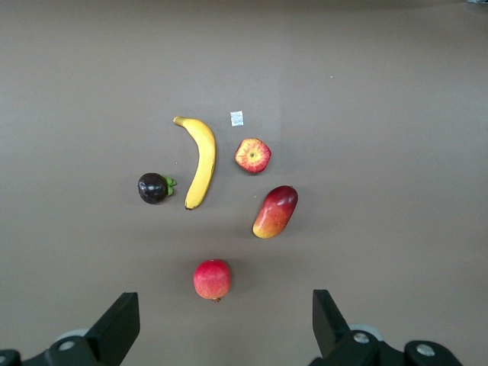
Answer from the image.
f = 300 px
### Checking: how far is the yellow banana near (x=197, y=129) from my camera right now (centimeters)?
58.7 cm

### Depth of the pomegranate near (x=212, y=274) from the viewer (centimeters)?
58.9 cm

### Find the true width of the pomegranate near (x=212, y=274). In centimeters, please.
7.3 cm

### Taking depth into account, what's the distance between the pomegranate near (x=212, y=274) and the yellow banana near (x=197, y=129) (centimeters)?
29.0 cm

